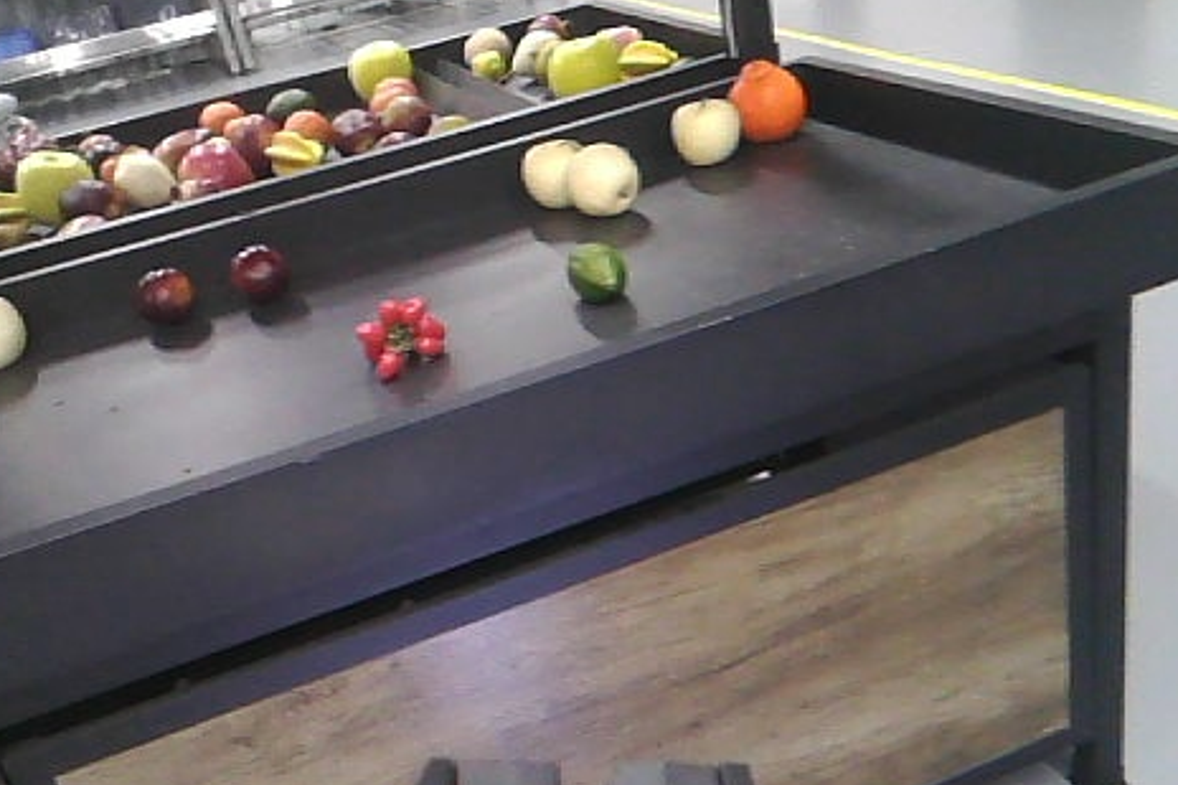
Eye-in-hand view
1. Compared with the orange near x=773, y=100, does the green fruit near x=597, y=270 have more room between it and the photo's bottom edge?
no
2. To drag the orange near x=773, y=100 away from the centre of the photo, which way should it be pulled, left or right?
right
3. Is a left pan the correct fix for the orange near x=773, y=100 being off-centre?
no
